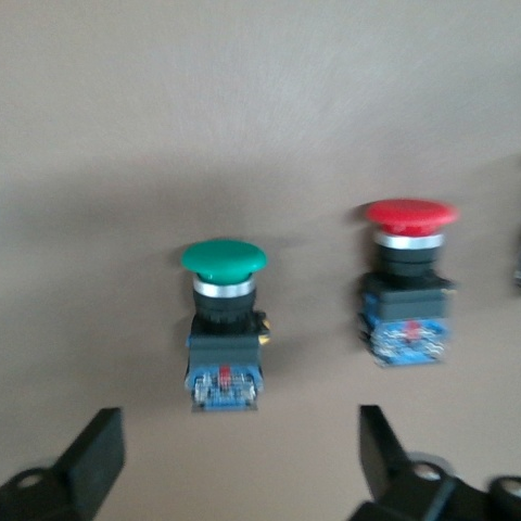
the red button at 409,217 up/down offset (gripper frame):
Up: 76 millimetres
the green button at 220,261 forward separation from fingertips along the tool axis:
26 millimetres
tool-frame planar end effector move to the green button at 220,261:
Left: 10 millimetres / up: 58 millimetres
